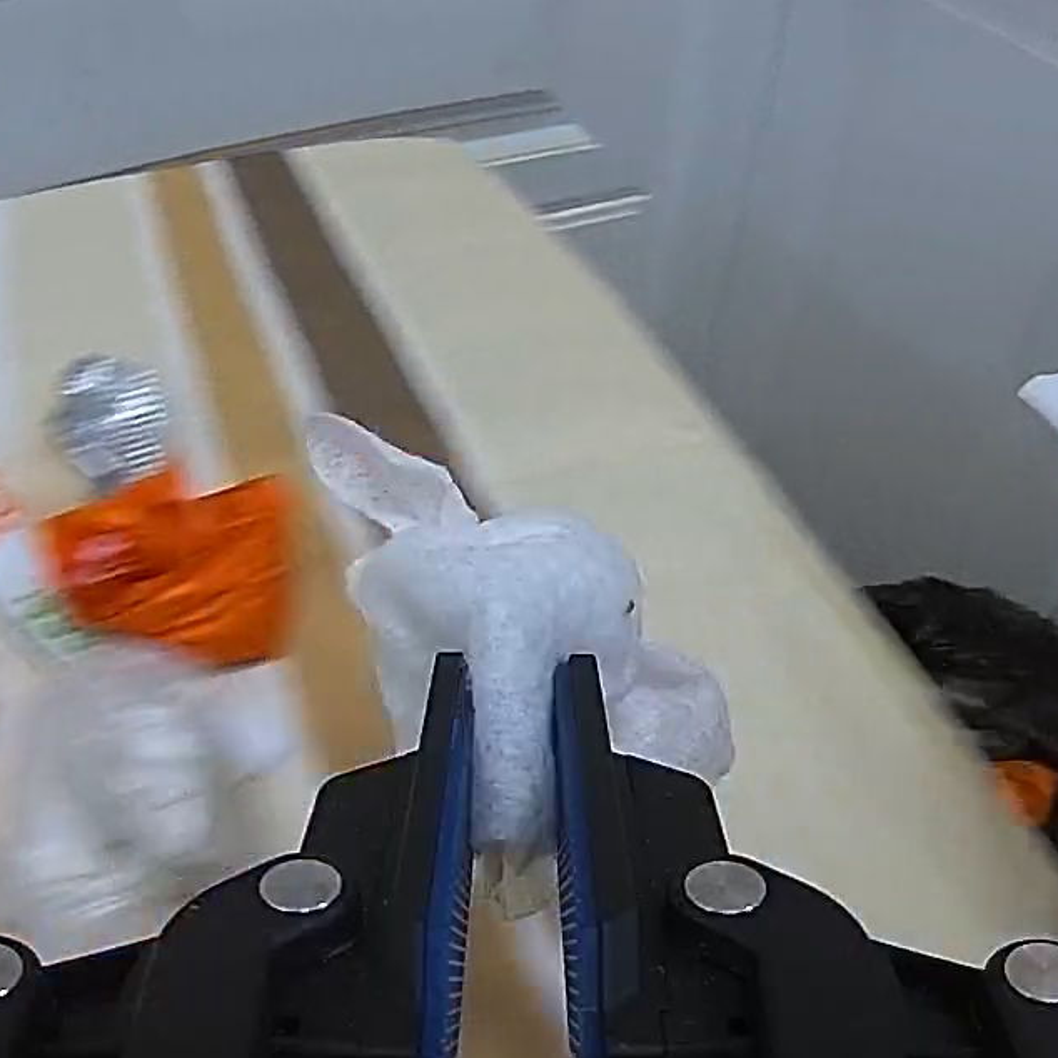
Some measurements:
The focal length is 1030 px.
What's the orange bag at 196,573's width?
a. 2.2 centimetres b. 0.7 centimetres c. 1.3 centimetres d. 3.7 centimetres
d.
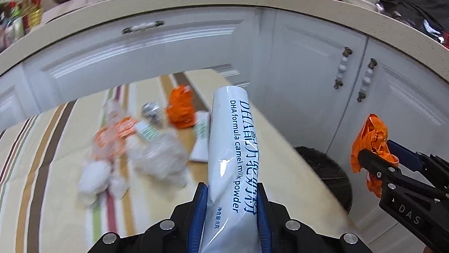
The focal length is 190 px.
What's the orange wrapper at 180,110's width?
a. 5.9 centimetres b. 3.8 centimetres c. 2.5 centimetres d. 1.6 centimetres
b.
